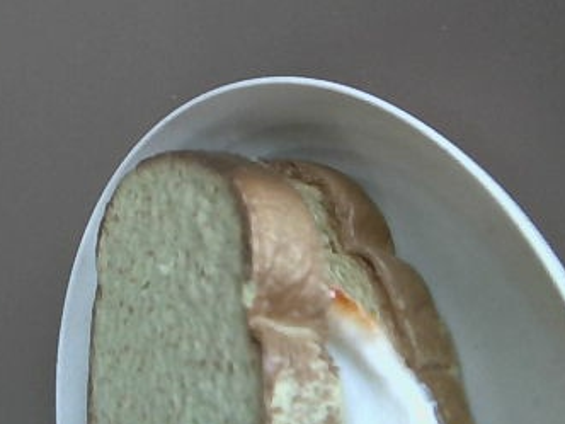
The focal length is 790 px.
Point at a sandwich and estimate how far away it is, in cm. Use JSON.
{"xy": [278, 368], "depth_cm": 12.8}
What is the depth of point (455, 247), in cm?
19.2
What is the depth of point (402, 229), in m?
0.21
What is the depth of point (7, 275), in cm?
38.3
